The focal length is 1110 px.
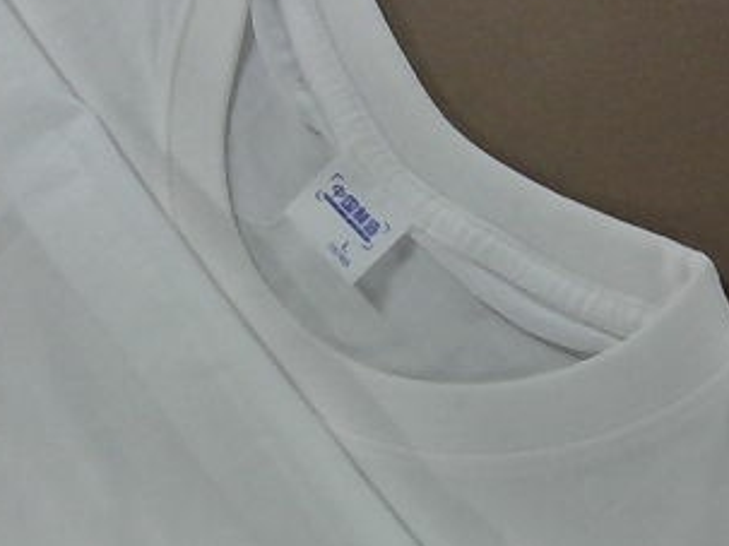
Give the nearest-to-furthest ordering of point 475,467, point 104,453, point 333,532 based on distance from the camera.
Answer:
point 475,467 → point 333,532 → point 104,453

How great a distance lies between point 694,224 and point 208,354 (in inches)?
5.73

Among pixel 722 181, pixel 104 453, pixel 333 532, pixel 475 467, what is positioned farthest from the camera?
pixel 104 453

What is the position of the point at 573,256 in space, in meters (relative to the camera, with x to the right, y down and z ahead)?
(0.053, -0.004, 0.279)

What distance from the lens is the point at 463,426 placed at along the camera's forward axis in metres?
0.296

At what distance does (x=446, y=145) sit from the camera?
0.960 ft

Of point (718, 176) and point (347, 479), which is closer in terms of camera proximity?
point (718, 176)

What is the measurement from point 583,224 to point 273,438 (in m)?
0.110

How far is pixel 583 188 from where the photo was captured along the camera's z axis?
0.914 ft

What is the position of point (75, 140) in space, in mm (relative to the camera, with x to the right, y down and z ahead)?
(-87, -40, 348)

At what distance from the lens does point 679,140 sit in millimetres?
267

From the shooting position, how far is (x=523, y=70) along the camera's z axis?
28.4 cm

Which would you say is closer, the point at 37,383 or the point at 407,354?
the point at 407,354

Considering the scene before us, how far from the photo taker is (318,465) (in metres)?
0.316

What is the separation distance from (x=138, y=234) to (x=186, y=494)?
0.258 feet

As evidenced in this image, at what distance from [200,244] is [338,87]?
6.3 cm

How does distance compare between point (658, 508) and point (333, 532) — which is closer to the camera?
point (658, 508)

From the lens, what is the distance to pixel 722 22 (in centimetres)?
26.1

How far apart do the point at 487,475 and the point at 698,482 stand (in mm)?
56

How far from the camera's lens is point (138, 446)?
343mm

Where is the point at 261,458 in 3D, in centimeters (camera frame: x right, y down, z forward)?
(-2.9, 5.3, 32.5)

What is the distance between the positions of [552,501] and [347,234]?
9.0 centimetres

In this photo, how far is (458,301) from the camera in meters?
0.294
